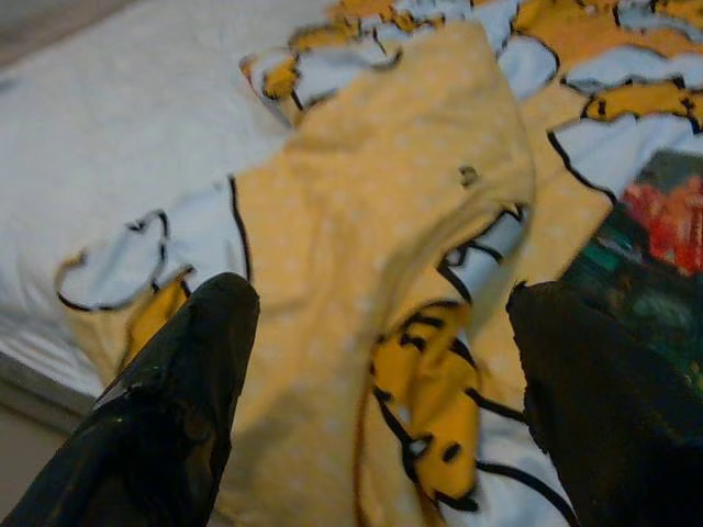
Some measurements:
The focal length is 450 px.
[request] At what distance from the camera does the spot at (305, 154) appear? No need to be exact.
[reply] Roughly 426 mm.
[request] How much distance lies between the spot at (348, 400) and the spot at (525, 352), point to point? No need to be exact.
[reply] Roughly 194 mm.
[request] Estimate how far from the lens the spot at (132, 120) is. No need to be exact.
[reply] Roughly 652 mm.
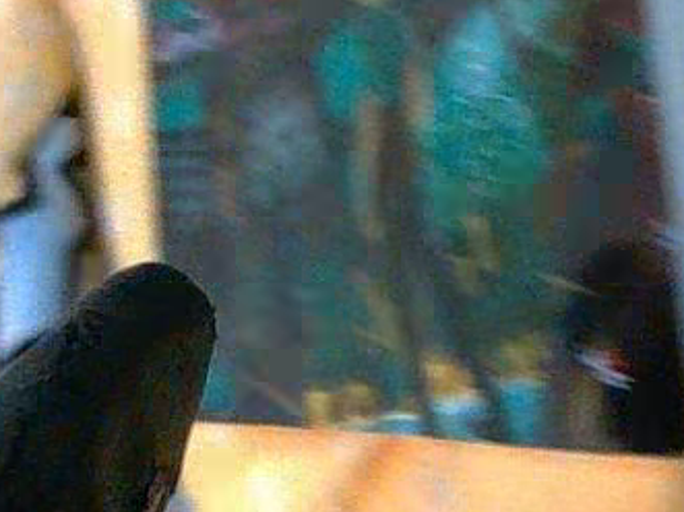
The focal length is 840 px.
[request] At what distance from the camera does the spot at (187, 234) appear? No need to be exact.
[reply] Roughly 198 mm.
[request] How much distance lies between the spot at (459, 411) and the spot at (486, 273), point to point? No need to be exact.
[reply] Roughly 23 mm.
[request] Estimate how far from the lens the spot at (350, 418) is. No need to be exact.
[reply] Roughly 151 mm.
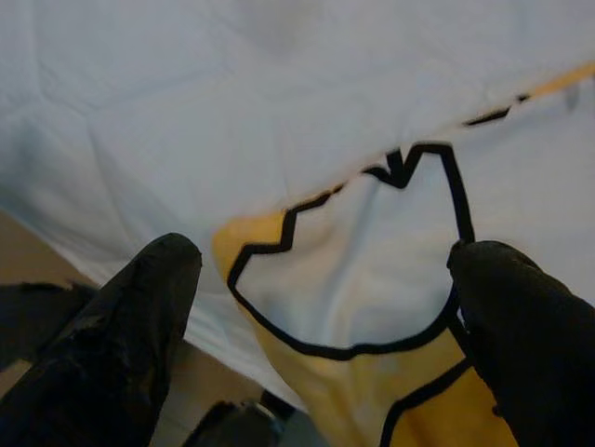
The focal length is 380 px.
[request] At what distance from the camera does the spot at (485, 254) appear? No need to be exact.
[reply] Roughly 91 mm.
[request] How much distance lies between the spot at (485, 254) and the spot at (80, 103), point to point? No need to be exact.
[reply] Roughly 224 mm.
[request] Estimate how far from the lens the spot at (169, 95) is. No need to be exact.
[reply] Roughly 205 mm.
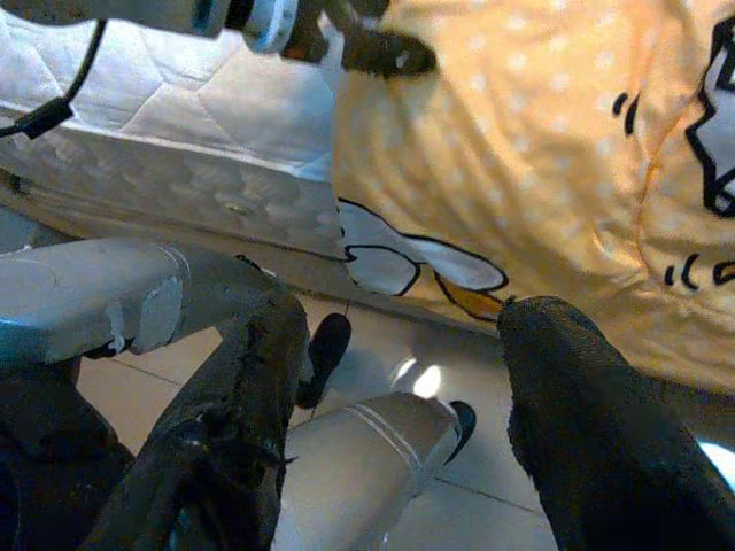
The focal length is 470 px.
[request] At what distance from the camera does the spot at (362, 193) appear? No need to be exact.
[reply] Roughly 409 mm.
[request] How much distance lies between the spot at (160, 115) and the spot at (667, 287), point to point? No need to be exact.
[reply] Roughly 471 mm.
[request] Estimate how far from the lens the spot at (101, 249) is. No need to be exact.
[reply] Roughly 344 mm.
